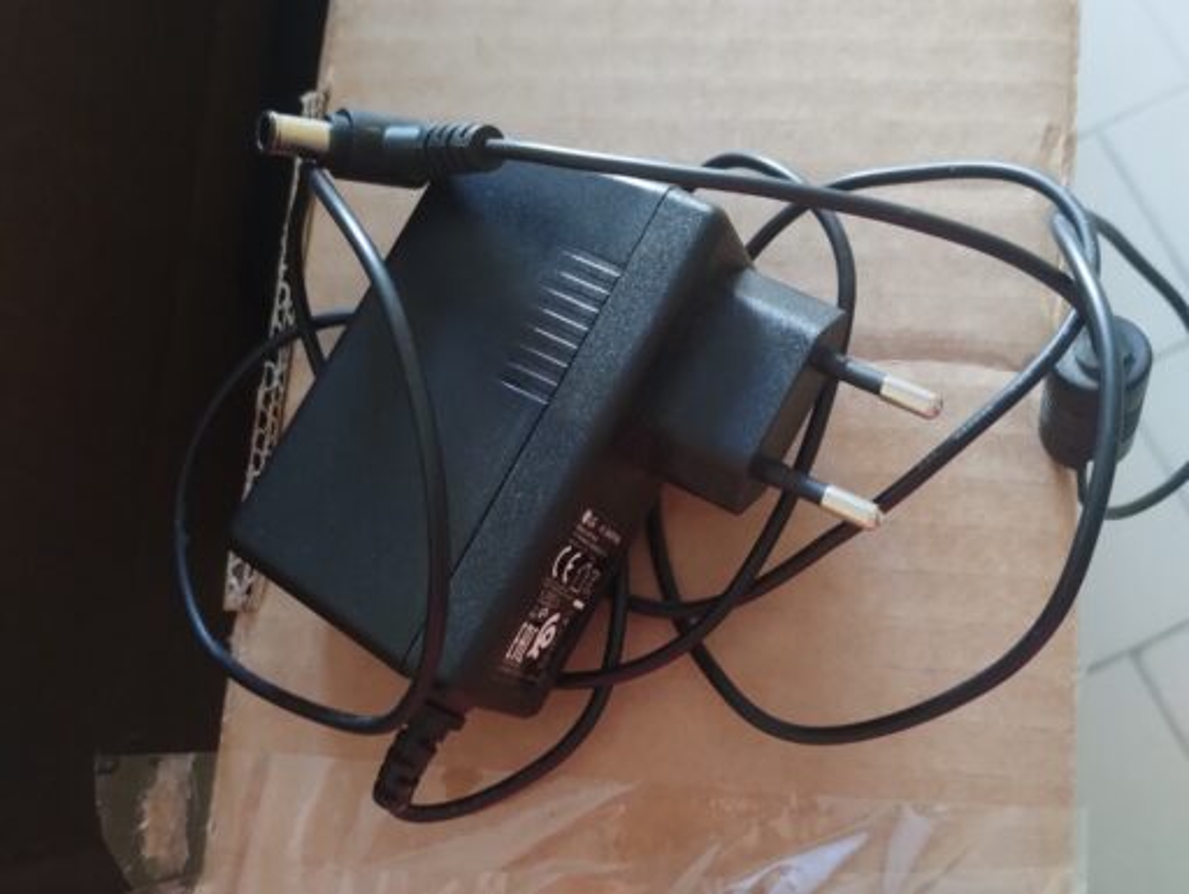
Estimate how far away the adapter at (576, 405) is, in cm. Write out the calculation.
Edge pixels: (679, 189), (399, 672)
Real size ~ 8.8 cm
Apparent size = sqrt((679 - 399)**2 + (672 - 189)**2) = 558 px
Focal length ~ 960 px
Distance from the camera = focal length * real size / apparent size = 960 * 8.8 / 558 = 15.1 cm
